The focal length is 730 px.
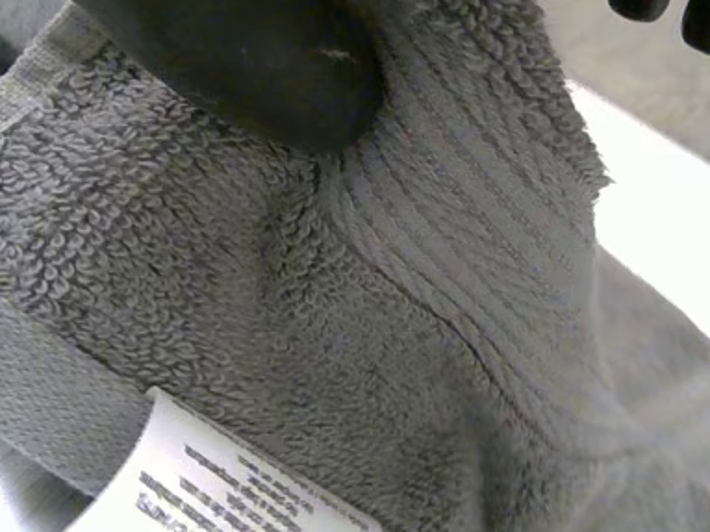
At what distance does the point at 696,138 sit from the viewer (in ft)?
2.272

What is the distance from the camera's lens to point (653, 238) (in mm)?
499

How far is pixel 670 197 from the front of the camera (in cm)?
57.5

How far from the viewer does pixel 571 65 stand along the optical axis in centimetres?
78.1

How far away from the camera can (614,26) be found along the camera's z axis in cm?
73.3

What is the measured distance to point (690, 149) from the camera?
699mm
